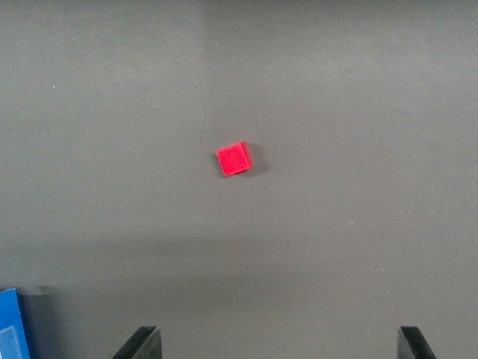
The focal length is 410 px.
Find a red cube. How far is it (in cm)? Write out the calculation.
Position in the image: (234, 157)
Opposite edges: (220, 164), (249, 154)
Apparent size = sqrt((249 - 220)**2 + (164 - 154)**2) = 31 px
Actual size ~ 4.3 cm
Depth = focal length * actual size / apparent size = 410 * 4.3 / 31 = 56.9 cm
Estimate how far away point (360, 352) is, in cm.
62.7
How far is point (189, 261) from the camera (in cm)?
60.2
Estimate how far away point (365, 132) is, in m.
0.56
